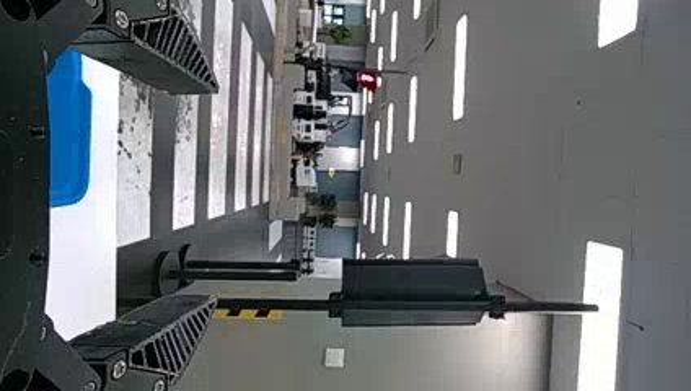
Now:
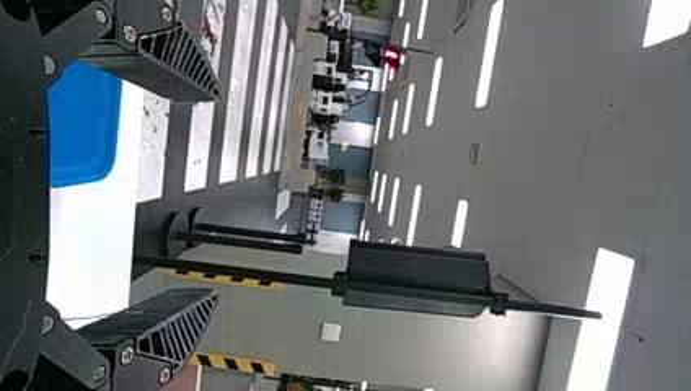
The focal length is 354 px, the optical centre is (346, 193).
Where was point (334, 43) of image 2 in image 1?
[311, 72]
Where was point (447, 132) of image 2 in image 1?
[429, 146]
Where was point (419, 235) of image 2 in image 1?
[414, 251]
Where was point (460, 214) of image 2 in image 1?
[451, 225]
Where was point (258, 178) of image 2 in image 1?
[247, 210]
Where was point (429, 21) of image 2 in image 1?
[400, 44]
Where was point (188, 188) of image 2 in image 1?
[176, 225]
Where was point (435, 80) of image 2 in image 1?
[413, 98]
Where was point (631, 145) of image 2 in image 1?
[603, 139]
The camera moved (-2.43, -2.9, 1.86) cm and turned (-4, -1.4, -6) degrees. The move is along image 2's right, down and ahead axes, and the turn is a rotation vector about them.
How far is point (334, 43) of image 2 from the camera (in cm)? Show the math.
Same point in image 1: (311, 72)
Lens distortion: small
Without the rotation = (311, 72) rotated by (4, 1.4, 6) degrees = (333, 41)
Shift in y = 41 - 43 = -2 px, too small to triangulate
Depth by eye ≈ 761.8 cm
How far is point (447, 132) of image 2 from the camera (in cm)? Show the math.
Same point in image 1: (429, 146)
Lens distortion: small
Without the rotation = (429, 146) rotated by (4, 1.4, 6) degrees = (445, 130)
Shift in x = 445 - 447 = -2 px, too small to triangulate
Depth by eye ≈ 531.1 cm
